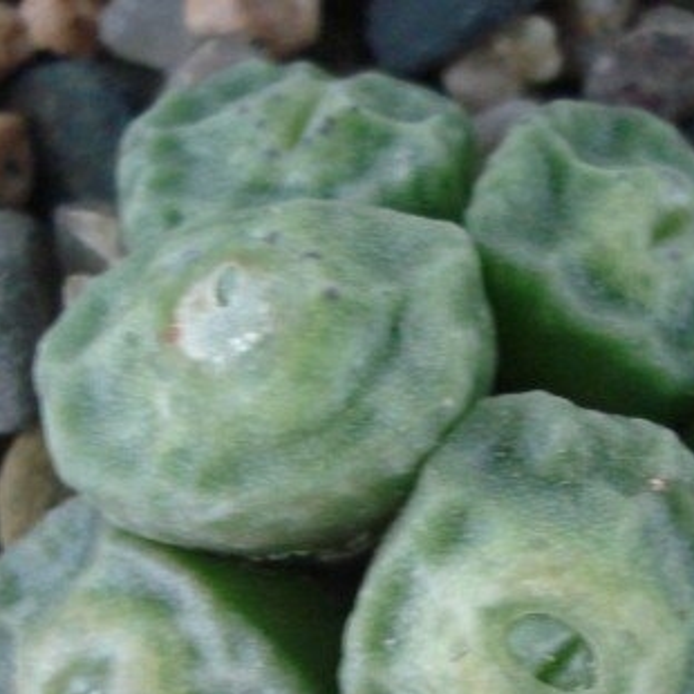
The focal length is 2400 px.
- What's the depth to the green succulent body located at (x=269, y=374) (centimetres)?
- 6.3 centimetres.
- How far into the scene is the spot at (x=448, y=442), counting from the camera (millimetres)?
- The depth is 66 millimetres.
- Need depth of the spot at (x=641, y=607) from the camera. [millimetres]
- That's 63 millimetres.
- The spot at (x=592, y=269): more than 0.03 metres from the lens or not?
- yes
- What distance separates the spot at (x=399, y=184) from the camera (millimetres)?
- Its depth is about 72 millimetres.
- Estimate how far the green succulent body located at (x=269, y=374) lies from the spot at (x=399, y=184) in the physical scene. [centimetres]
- That's roughly 1.1 centimetres.
